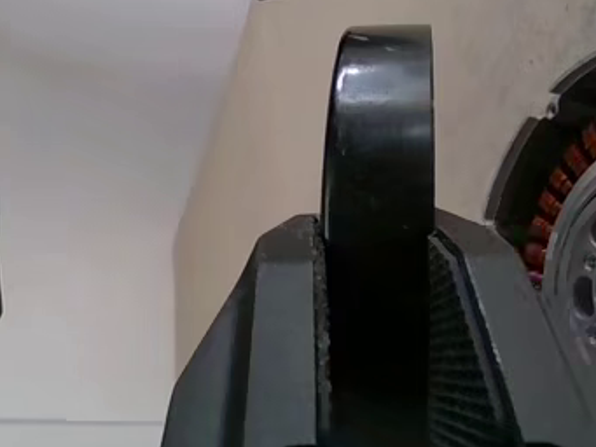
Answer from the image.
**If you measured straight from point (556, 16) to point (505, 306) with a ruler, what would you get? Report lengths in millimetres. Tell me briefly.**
About 190 mm, straight-line.

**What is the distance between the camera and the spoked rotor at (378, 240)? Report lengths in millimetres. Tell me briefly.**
87 mm or so.

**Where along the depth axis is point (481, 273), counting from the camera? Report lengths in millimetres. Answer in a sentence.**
It's roughly 74 mm from the lens.

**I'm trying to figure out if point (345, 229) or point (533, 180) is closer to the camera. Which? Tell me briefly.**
Should be point (345, 229).

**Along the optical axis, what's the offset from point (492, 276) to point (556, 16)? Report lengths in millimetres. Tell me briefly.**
156 mm more distance.

